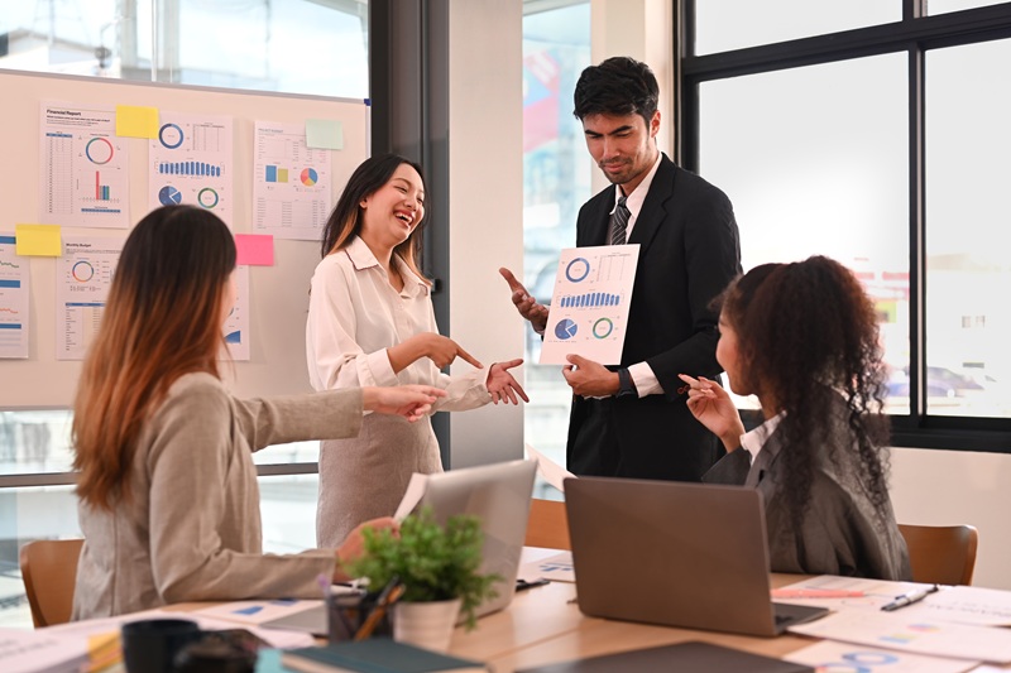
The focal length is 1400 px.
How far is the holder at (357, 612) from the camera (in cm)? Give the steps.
Opposite edges: (326, 616), (392, 616)
True span ≈ 8.6 cm
Span in pixels = 392 − 326 = 66 px
Distance from the camera = focal length × true span / span in pixels = 1400 × 8.6 / 66 = 182.4 cm
